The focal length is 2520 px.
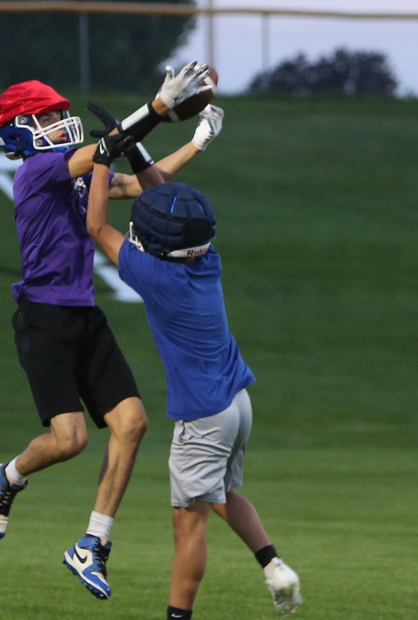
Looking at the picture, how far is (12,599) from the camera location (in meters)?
15.1

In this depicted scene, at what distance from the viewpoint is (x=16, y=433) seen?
33275 millimetres

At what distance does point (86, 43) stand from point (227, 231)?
8.46m

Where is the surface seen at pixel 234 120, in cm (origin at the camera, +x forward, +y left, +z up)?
(6792, -69, 511)

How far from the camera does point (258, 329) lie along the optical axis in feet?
147

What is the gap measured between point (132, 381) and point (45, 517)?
8.76m

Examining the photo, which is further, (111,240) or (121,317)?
(121,317)

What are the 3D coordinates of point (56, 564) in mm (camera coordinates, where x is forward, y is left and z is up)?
(17595, 1063, -1777)

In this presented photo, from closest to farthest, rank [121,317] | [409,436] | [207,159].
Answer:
[409,436]
[121,317]
[207,159]

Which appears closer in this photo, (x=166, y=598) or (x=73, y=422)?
(x=73, y=422)

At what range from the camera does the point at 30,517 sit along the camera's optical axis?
22280 mm

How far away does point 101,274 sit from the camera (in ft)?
164

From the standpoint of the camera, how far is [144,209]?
462 inches

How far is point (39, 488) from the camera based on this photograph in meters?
25.9

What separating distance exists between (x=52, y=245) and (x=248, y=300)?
34607 mm

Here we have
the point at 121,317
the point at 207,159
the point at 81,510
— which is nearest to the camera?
the point at 81,510

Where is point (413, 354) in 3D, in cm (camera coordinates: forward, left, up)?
(4252, -344, -75)

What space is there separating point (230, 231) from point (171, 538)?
34514 millimetres

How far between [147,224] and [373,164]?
53.2m

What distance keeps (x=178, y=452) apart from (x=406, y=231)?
44.9 metres

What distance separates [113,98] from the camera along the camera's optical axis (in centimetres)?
6553

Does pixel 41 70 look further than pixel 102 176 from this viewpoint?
Yes

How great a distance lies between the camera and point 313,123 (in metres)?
68.4
